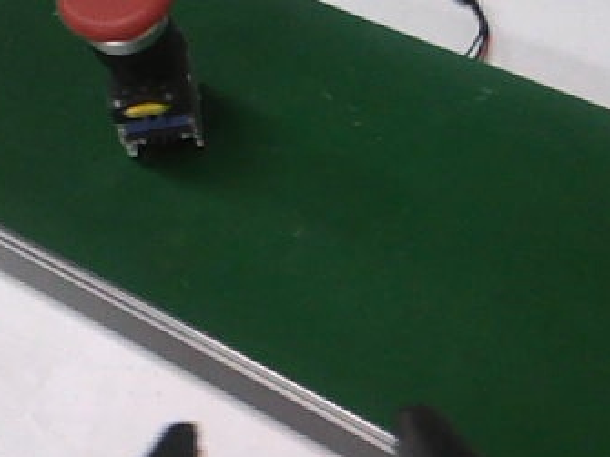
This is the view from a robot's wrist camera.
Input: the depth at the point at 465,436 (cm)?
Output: About 28.2 cm.
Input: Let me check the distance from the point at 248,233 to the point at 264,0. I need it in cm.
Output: About 10.7 cm.
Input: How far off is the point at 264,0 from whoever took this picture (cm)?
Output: About 36.9 cm.
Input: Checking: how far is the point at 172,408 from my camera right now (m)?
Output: About 0.366 m.
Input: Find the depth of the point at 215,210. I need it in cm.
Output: About 32.6 cm.
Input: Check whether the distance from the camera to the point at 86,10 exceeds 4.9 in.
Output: Yep.
